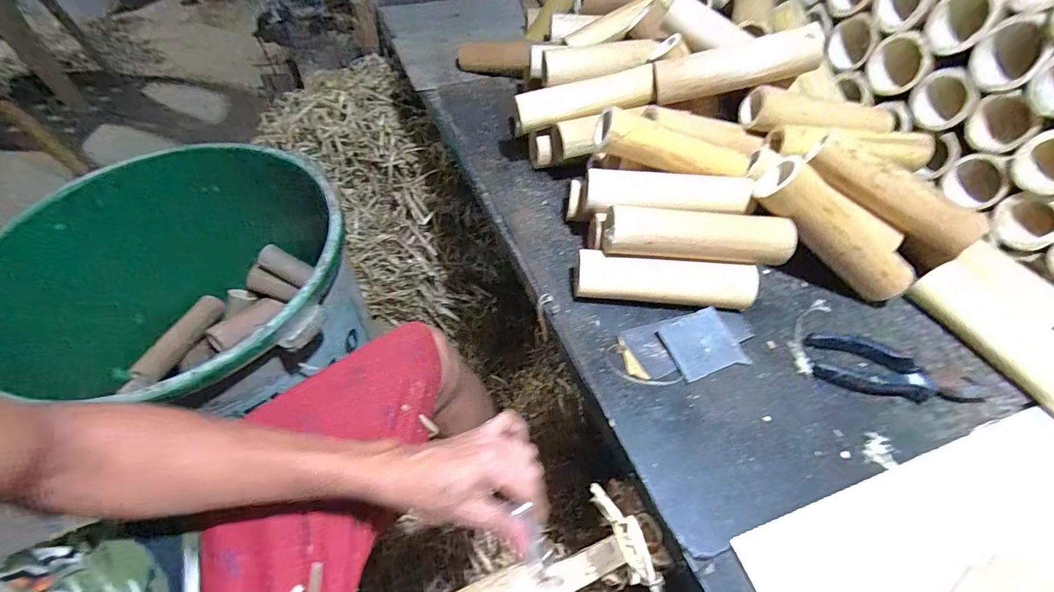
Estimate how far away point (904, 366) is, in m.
0.409
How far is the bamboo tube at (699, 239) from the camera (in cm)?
44.7
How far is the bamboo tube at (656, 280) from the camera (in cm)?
46.2
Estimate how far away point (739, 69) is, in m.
0.510
